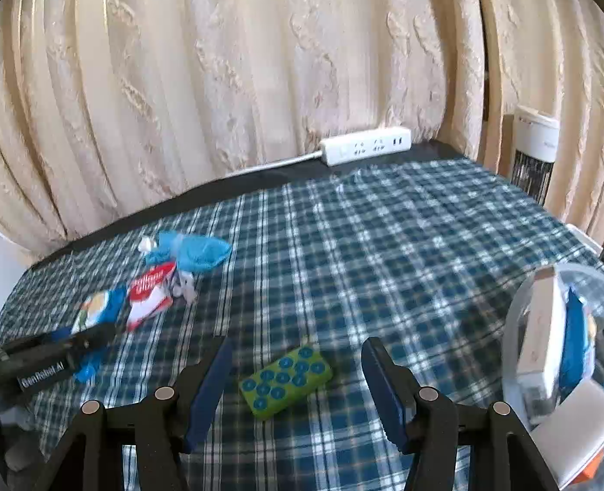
Measured in 3D, the distance from the spot at pixel (93, 108) to the spot at pixel (461, 159) is 703 millimeters.
Straight-line distance, the spot at pixel (286, 324) to the spot at pixel (436, 241): 180 millimeters.
From where the picture was taken, the spot at pixel (163, 67) is about 332 millimeters away.
Of the two, the spot at pixel (436, 241) and the spot at pixel (93, 108), the one nearest the camera is the spot at pixel (436, 241).
In this photo, of the spot at pixel (286, 324) and the spot at pixel (311, 56), the more distant one is the spot at pixel (311, 56).
The scene depth at the spot at pixel (461, 159) is 432 millimeters.
From the spot at pixel (311, 56) to the spot at pixel (309, 78) it is 43 millimeters.
The range from the camera to the spot at pixel (309, 78) is 407 millimeters.
